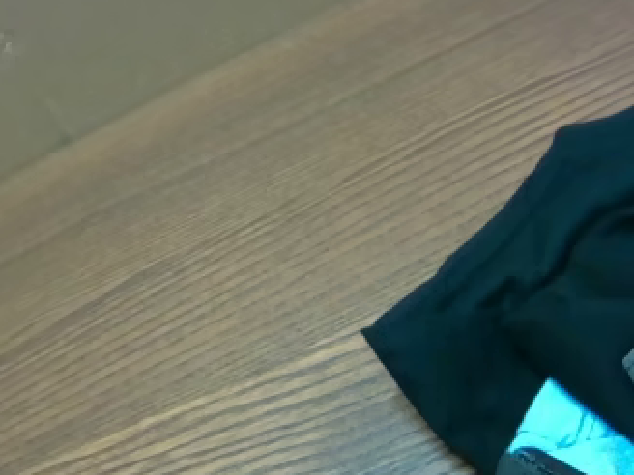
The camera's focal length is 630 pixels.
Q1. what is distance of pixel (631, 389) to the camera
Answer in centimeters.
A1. 22.2 centimeters.

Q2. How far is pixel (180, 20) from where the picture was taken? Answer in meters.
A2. 0.561 meters.

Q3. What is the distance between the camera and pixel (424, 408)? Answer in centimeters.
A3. 25.1 centimeters.

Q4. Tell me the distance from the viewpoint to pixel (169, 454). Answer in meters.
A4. 0.288 meters.

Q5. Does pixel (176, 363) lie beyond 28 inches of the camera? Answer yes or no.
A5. No.

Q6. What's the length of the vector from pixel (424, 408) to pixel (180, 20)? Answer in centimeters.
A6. 43.9 centimeters.

